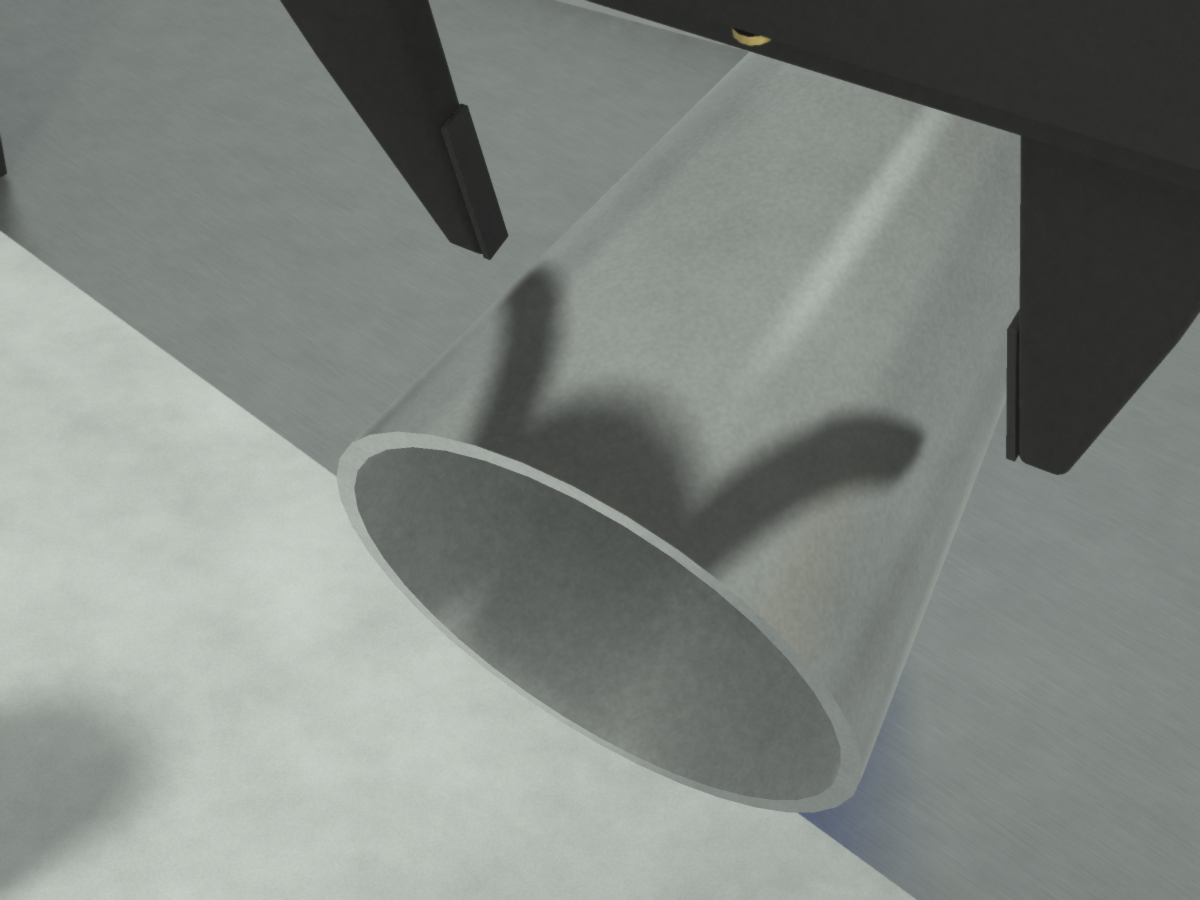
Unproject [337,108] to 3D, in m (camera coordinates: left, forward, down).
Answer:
(0.374, 2.801, -0.486)

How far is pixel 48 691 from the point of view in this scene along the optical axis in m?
0.658

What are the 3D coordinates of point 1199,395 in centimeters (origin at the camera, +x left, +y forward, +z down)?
(-67.3, 220.8, -6.1)

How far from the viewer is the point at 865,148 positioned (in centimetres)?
27.0

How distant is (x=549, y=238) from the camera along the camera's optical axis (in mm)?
2492

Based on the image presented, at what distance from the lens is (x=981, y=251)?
0.272 metres

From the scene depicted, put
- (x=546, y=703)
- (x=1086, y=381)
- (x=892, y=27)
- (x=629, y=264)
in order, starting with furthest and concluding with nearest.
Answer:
(x=546, y=703)
(x=629, y=264)
(x=1086, y=381)
(x=892, y=27)

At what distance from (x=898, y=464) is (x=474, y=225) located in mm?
75

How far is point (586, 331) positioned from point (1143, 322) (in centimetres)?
7.0

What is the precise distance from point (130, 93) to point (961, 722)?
165.2cm

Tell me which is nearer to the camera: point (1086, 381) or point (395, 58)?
point (1086, 381)

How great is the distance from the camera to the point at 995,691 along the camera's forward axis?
1.793 meters

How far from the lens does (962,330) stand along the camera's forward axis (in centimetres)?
26.7

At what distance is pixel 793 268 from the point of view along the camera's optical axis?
0.841 ft

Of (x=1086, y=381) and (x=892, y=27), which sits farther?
(x=1086, y=381)

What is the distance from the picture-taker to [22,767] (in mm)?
628

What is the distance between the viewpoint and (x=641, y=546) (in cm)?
31.3

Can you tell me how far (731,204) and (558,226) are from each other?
2.270m

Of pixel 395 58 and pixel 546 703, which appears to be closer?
pixel 395 58

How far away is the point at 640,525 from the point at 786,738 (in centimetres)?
6.9

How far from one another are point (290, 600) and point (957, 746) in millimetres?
1137

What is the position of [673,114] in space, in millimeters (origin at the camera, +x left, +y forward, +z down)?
(-105, 2799, -477)

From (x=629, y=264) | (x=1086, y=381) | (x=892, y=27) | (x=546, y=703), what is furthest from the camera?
(x=546, y=703)
